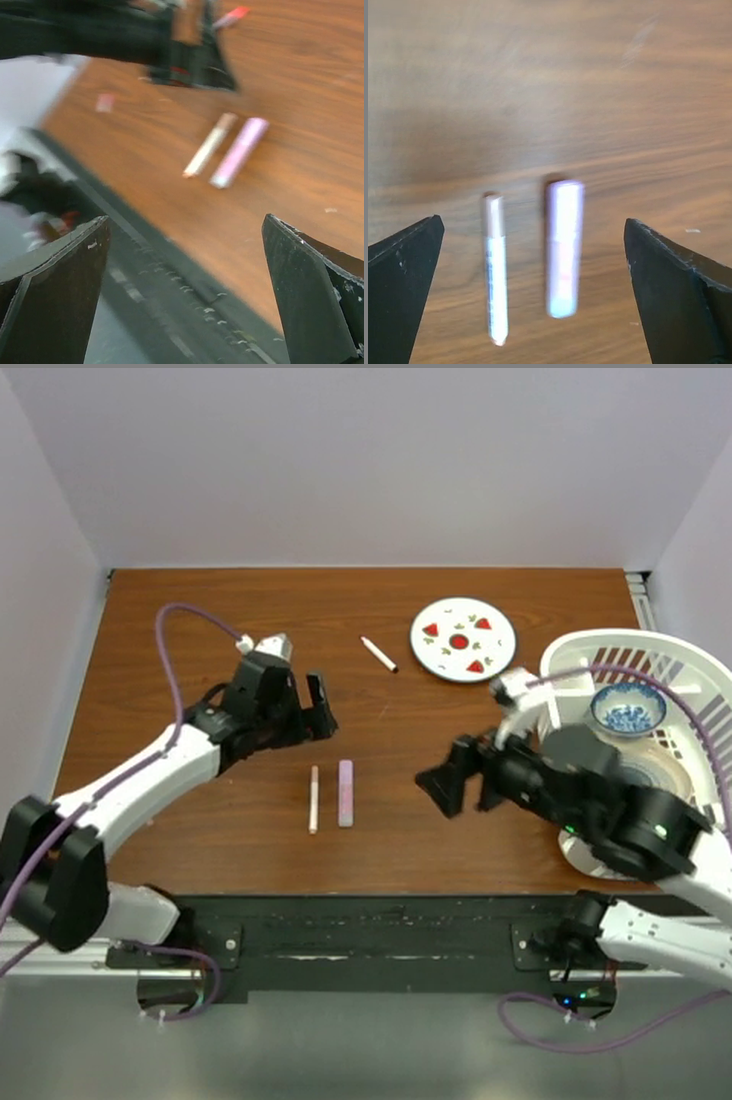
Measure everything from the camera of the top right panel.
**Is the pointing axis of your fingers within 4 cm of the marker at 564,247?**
no

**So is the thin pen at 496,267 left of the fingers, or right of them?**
left

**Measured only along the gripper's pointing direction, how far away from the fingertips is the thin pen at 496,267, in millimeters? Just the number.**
26

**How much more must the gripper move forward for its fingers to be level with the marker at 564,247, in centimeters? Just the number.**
4

